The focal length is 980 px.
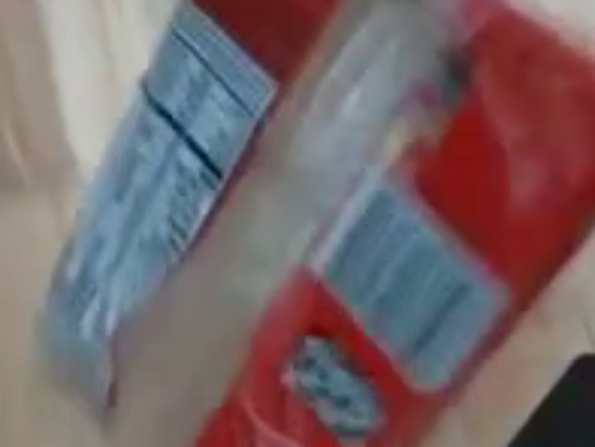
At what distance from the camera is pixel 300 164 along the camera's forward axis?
0.20 m

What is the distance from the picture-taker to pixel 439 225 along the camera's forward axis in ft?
0.58

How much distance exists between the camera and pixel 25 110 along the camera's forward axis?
33.1cm

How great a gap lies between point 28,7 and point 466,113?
0.22m

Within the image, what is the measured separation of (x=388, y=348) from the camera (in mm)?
189

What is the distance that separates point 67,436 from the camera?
11.00 inches

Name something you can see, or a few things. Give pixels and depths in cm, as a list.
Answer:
- bag (336, 258): 19.4 cm

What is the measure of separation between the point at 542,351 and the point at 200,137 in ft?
0.36

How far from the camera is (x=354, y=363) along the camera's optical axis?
0.20 metres

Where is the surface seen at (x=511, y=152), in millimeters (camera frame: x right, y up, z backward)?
(37, 12, -168)

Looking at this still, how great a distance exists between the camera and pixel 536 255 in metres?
0.17

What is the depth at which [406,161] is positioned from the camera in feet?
0.59

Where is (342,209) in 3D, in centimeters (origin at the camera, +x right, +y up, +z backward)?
(0.9, 0.3, -19.1)
